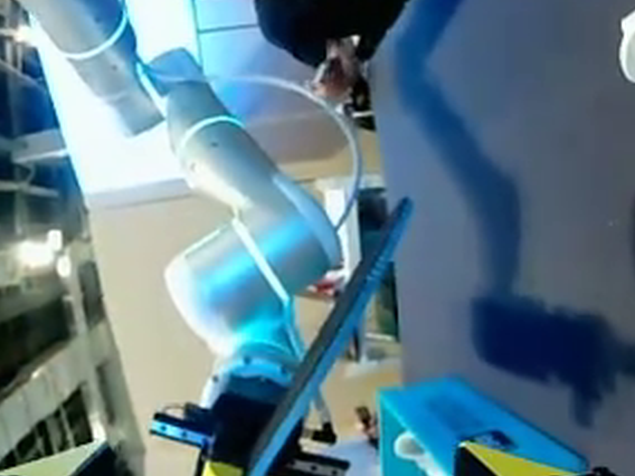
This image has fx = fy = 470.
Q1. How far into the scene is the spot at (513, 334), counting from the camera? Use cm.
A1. ~56.1 centimeters

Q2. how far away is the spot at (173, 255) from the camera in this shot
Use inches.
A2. ~92.0 inches

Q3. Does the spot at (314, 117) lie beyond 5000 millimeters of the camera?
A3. no

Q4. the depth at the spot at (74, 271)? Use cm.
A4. ~569.4 centimeters

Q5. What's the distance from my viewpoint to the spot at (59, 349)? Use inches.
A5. ~210.5 inches

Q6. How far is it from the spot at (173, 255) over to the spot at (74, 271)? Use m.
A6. ~4.186 meters

